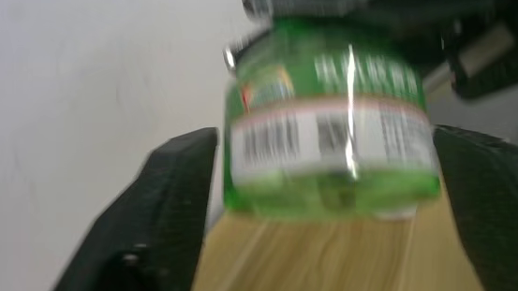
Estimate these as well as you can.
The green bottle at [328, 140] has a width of 5 cm.
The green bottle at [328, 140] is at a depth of 8 cm.
